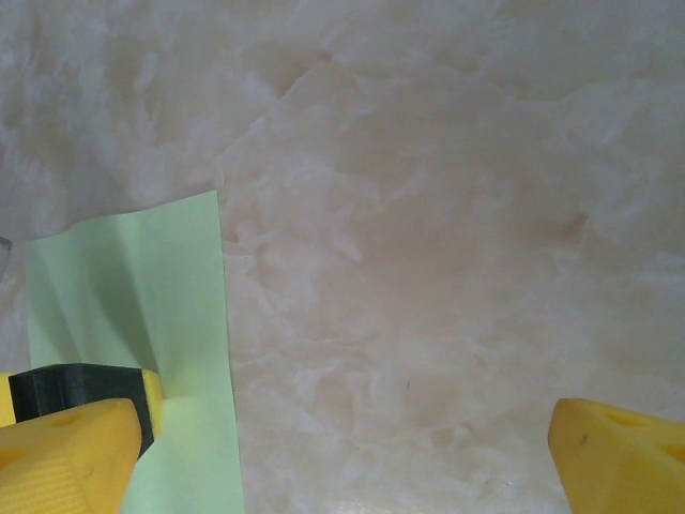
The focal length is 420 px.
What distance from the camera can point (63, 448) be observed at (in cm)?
7.0

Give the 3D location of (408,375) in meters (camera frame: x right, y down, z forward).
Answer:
(0.027, 0.046, 0.171)

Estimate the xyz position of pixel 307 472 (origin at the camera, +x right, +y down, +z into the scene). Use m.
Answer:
(-0.016, 0.097, 0.192)

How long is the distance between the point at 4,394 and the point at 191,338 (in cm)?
8.2

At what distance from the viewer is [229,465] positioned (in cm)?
21.4

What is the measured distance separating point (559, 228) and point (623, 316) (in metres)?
0.035

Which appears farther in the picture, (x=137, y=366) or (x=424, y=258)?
(x=137, y=366)

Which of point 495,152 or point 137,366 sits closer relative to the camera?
point 495,152

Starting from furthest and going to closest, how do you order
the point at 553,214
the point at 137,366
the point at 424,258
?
the point at 137,366, the point at 424,258, the point at 553,214

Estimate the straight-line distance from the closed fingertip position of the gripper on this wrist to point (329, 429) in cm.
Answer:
10.3

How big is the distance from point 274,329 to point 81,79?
22.9cm

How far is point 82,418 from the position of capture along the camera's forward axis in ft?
0.260

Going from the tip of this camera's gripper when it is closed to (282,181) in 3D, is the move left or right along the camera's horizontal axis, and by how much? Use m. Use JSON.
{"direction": "left", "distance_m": 0.030}

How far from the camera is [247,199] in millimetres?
213

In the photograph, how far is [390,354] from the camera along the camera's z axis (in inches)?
6.90

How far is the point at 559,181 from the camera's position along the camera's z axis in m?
0.148

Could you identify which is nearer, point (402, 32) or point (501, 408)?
point (501, 408)

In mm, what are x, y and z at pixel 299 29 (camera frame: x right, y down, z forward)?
(-21, -112, 202)

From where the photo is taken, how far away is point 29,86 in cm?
31.6

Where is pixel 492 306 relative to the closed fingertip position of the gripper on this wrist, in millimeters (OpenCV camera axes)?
(56, -18, 64)

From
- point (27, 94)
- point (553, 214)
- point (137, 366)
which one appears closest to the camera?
point (553, 214)

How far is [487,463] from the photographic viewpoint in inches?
6.14

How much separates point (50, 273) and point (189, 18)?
0.198m

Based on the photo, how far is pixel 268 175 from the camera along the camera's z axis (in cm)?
20.8

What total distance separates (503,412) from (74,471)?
0.443ft

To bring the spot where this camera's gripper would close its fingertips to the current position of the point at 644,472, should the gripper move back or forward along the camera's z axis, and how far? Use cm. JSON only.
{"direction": "back", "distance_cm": 2.8}

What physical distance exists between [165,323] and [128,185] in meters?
0.090
